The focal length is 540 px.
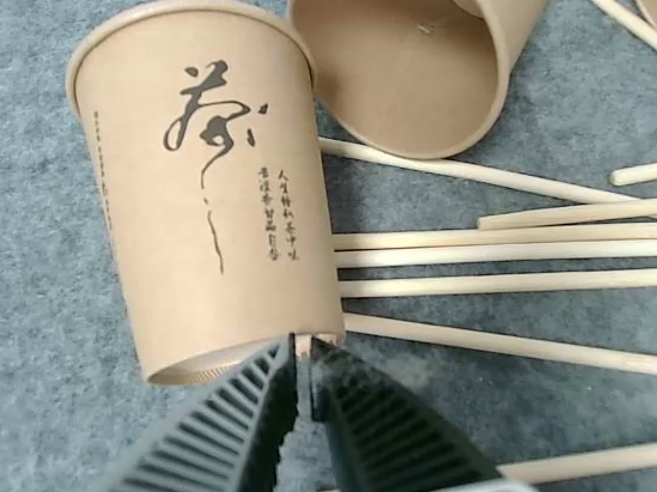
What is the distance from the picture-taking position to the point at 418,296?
14.2 centimetres

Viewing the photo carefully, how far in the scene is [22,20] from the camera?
0.550ft

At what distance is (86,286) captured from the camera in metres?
0.146

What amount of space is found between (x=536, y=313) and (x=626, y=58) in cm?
7.9

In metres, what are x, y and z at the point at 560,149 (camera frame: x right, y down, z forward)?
(0.063, -0.026, 0.148)

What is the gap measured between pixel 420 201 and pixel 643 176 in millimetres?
59

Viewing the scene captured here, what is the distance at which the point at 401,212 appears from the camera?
145mm

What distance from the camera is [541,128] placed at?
0.493 feet

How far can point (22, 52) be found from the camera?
164mm

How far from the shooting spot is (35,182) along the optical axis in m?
0.153

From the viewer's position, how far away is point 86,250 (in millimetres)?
148

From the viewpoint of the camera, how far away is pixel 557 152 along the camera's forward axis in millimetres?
148

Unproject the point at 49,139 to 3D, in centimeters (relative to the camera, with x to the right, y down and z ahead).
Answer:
(-7.9, -3.0, 15.6)

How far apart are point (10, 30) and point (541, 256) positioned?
0.168 metres

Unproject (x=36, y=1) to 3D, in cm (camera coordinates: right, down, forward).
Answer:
(-9.0, -7.5, 17.0)

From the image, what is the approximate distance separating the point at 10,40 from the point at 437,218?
0.138 m
